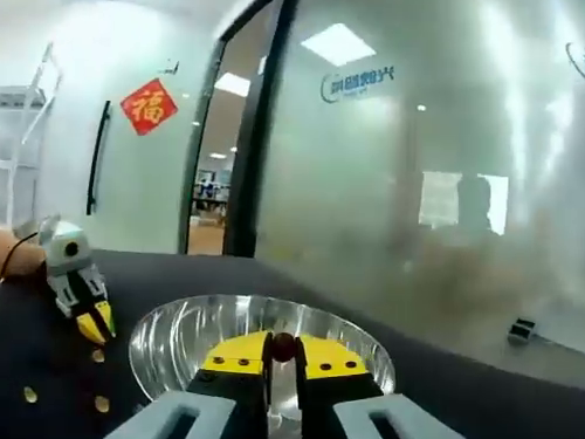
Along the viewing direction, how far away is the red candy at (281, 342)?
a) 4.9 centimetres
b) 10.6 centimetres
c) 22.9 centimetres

b) 10.6 centimetres

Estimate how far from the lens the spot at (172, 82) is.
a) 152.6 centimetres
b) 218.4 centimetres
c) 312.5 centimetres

a) 152.6 centimetres

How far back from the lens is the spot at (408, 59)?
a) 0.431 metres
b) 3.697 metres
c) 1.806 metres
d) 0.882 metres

a) 0.431 metres

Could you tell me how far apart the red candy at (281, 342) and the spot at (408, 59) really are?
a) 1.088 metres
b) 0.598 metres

b) 0.598 metres

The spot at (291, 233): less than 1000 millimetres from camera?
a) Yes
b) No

a) Yes

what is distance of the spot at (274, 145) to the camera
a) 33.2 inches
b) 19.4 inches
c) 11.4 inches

a) 33.2 inches

